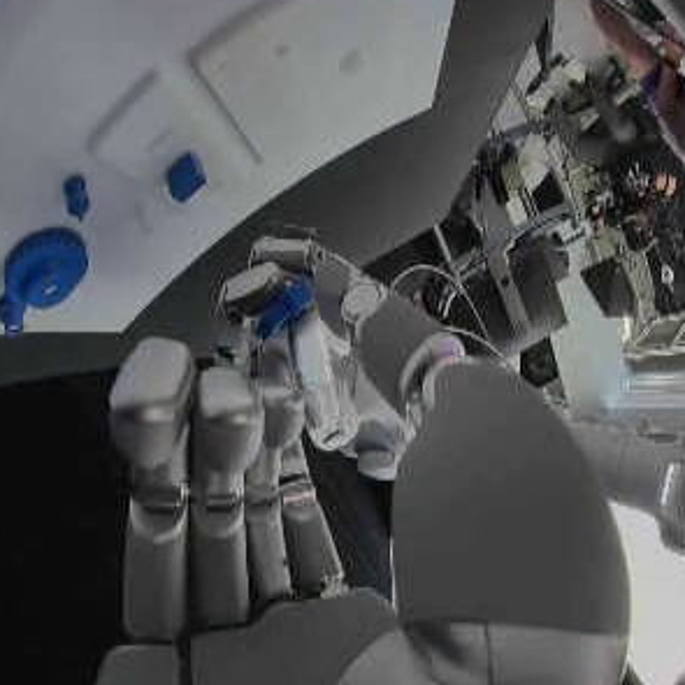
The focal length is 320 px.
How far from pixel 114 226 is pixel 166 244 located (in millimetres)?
62

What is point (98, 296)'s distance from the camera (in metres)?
0.243

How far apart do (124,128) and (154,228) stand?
102mm

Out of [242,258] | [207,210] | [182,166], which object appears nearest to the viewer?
[182,166]

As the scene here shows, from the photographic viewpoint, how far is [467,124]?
1.086 feet

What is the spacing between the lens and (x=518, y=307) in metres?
1.198

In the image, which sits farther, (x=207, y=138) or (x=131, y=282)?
(x=131, y=282)

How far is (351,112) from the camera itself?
236mm

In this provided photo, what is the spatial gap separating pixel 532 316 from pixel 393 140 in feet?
3.762

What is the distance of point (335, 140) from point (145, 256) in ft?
0.604

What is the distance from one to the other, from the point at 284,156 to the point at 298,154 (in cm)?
1.4

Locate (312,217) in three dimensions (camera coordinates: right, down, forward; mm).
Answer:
(-37, -125, 385)

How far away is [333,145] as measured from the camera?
10.52 inches

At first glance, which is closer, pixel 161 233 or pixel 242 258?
pixel 161 233

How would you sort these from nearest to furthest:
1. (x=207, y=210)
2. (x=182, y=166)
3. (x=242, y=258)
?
(x=182, y=166)
(x=207, y=210)
(x=242, y=258)

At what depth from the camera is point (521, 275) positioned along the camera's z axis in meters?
1.235

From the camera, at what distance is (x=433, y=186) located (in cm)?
47.4

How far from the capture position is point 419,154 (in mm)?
358

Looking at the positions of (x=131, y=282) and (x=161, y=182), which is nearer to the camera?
(x=161, y=182)

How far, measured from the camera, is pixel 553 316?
1.136 m

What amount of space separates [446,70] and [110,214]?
0.274m

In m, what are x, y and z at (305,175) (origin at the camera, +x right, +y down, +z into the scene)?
(-0.035, -0.129, 0.289)

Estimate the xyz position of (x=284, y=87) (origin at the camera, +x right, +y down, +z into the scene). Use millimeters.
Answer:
(-36, -130, 177)
